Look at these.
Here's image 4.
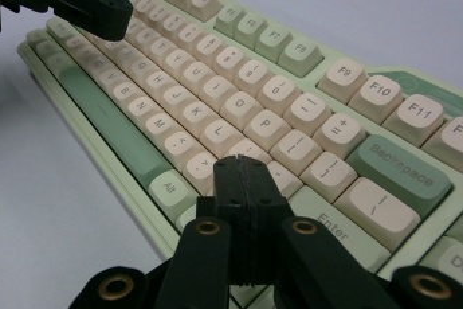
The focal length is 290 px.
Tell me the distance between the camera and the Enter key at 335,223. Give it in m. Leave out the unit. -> 0.11
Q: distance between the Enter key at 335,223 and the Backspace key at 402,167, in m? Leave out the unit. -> 0.04
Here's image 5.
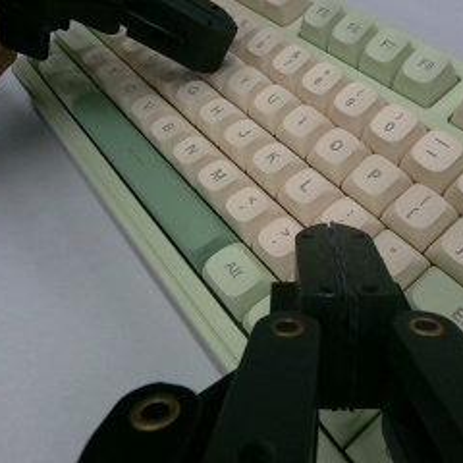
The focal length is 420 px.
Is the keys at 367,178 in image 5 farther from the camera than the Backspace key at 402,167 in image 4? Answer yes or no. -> Yes
